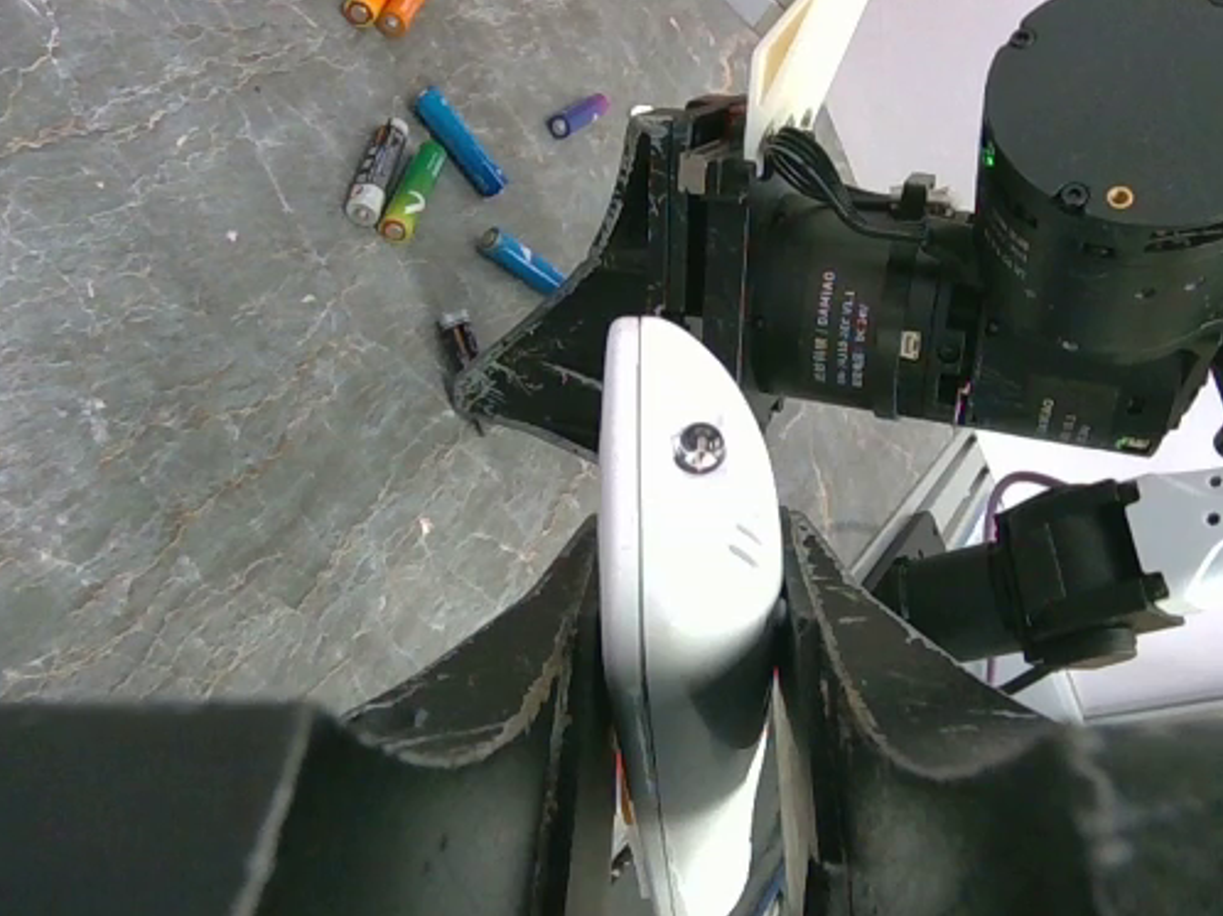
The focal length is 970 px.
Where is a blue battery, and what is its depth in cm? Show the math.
Pixel: (435, 114)
Endpoints: (420, 94), (497, 192)
Size in pixels = sqrt((497 - 420)^2 + (192 - 94)^2) = 125 px
True size: about 4.2 cm
Distance from the camera = focal length * true size / size in pixels = 970 * 4.2 / 125 = 32.6 cm
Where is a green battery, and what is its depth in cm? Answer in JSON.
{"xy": [418, 178], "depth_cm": 31.6}
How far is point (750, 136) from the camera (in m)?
0.232
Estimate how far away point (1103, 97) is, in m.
0.168
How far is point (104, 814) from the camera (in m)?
0.031
